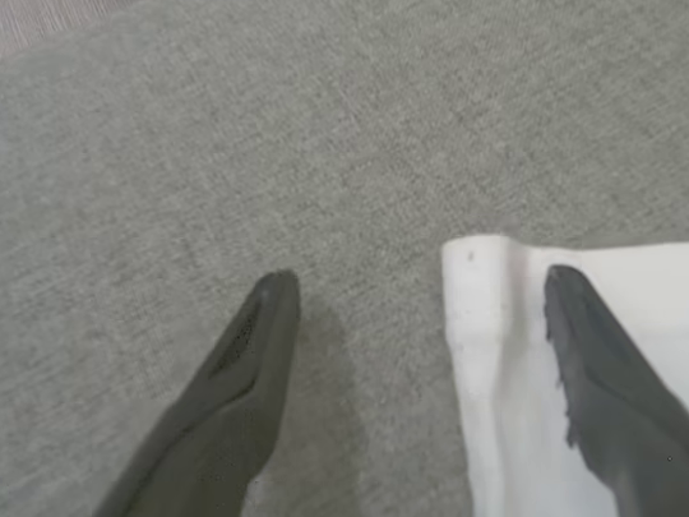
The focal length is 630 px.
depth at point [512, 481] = 9.4 centimetres
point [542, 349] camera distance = 10.0 centimetres
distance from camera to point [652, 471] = 6.6 centimetres
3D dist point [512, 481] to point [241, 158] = 7.5 centimetres
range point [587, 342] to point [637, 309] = 2.4 centimetres
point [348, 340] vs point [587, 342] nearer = point [587, 342]
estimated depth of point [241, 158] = 12.1 centimetres
